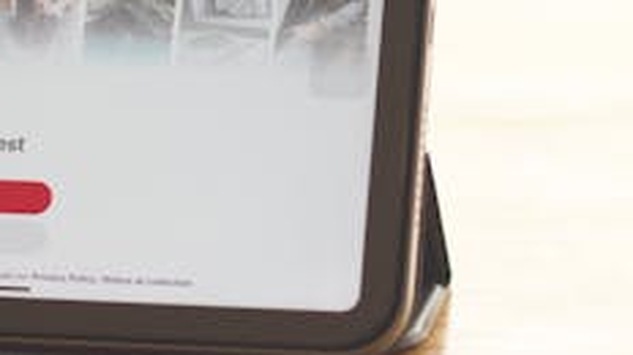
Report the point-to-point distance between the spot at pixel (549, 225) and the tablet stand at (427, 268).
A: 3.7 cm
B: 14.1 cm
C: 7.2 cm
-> C
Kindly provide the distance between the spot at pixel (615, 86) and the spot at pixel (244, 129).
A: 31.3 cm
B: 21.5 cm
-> B
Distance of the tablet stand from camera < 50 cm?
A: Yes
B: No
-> B
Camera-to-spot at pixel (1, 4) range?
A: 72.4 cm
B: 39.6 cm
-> A
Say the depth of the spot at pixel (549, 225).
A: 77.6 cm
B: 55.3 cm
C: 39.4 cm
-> A
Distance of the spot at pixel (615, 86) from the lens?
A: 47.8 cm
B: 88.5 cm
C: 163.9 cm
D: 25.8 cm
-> B
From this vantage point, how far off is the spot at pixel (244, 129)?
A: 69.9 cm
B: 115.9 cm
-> A
